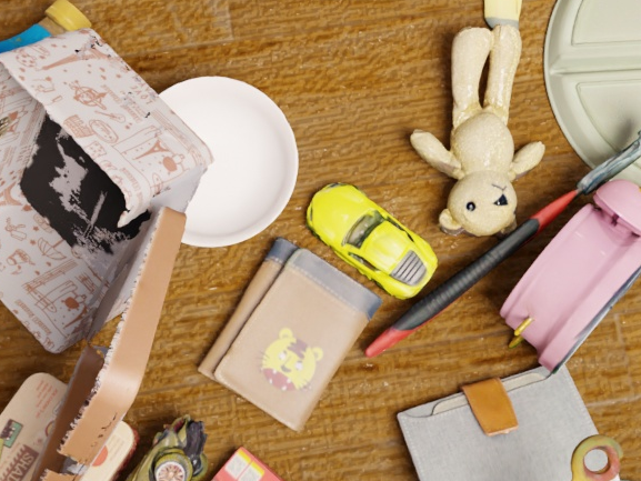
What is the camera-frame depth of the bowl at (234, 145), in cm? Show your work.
Opposite edges: (222, 76), (222, 247)
Actual size parallel to the image plane ≈ 12.2 cm
Size in the image = 247 − 76 = 171 px
Focal length ≈ 1020 px
Depth = focal length × actual size / size in the image = 1020 × 12.2 / 171 = 72.8 cm
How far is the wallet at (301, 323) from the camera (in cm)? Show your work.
Opposite edges: (332, 265), (247, 400)
Actual size parallel to the image plane ≈ 11.4 cm
Size in the image = √((332 − 247)² + (400 − 265)²) = 160 px
Depth = focal length × actual size / size in the image = 1020 × 11.4 / 160 = 72.7 cm
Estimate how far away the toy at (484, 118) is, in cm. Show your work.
Opposite edges: (458, 32), (502, 232)
Actual size parallel to the image plane ≈ 14.9 cm
Size in the image = √((502 − 458)² + (232 − 32)²) = 205 px
Depth = focal length × actual size / size in the image = 1020 × 14.9 / 205 = 74.1 cm
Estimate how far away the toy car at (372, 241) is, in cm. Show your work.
Opposite edges: (313, 195), (428, 282)
Actual size parallel to the image plane ≈ 10.5 cm
Size in the image = √((428 − 313)² + (282 − 195)²) = 144 px
Depth = focal length × actual size / size in the image = 1020 × 10.5 / 144 = 74.4 cm
